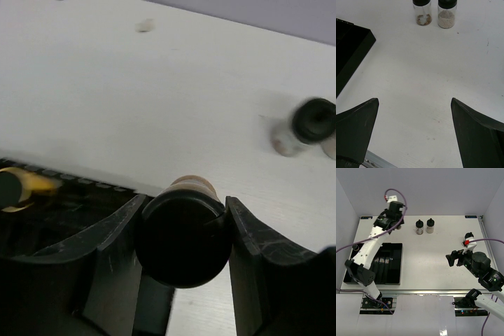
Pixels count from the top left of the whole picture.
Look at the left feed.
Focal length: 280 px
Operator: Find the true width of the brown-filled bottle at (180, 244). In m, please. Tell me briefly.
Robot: The brown-filled bottle at (180, 244): about 0.042 m.
